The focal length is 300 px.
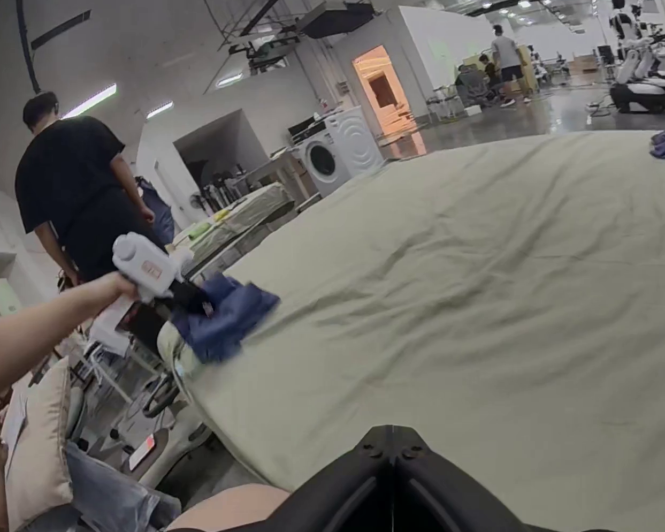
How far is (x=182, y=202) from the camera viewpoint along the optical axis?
643.4 centimetres

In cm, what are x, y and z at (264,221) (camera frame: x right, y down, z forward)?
(-43.7, -28.1, 191.0)

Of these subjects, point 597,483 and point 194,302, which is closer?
point 597,483

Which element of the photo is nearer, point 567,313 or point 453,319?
point 567,313

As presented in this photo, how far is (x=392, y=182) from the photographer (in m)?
0.967

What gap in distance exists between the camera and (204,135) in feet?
22.494

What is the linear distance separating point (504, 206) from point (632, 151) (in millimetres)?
433

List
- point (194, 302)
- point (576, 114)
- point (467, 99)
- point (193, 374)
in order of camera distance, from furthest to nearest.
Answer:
point (467, 99) → point (576, 114) → point (194, 302) → point (193, 374)

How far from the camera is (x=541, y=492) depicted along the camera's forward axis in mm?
126

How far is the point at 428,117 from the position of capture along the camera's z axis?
21.824ft

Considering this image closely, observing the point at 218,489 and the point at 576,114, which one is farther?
the point at 576,114

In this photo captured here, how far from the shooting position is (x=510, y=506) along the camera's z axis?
5.14 inches

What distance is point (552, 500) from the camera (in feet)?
0.385

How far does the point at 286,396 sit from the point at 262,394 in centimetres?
4.5

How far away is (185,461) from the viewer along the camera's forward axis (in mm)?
1018

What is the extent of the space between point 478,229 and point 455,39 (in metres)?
8.616

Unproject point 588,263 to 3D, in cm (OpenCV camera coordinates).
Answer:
(29.4, -1.3, 26.8)

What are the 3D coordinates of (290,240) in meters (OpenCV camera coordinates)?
(-0.131, -0.081, 0.942)

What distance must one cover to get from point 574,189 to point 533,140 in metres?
0.486

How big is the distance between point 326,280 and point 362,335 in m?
0.202

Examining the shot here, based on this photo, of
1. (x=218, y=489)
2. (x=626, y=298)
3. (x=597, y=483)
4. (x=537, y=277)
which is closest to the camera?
(x=597, y=483)

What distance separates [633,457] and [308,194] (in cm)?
388.3

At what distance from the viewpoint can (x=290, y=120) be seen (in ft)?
24.656
